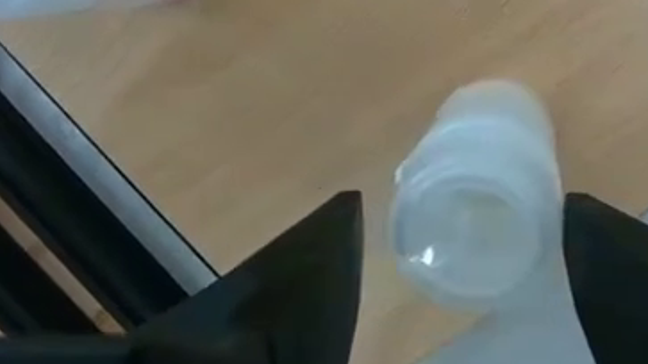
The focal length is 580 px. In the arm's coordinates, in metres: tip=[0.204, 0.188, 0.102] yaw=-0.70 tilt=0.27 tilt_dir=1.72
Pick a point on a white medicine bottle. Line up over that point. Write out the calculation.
White medicine bottle: at (473, 198)
Where the gripper would land: (465, 216)
Offset right in the image ≈ 0.001 m
Offset up in the image ≈ 0.005 m
Image right, in the arm's axes = (cos(yaw), sin(yaw)) = (cos(-0.70), sin(-0.70)) = (0.765, -0.644)
Image up, in the arm's axes = (-sin(yaw), cos(yaw)) = (0.644, 0.765)
Move = offset right × image right + offset up × image up = 0.001 × (0.765, -0.644) + 0.005 × (0.644, 0.765) = (0.004, 0.003) m
Goal = tip + move = (0.204, 0.188) + (0.004, 0.003) = (0.208, 0.191) m
Distance to move = √(0.004² + 0.003²) = 0.005 m
Already lined up (within 0.02 m)? 0.005 < 0.02, so yes
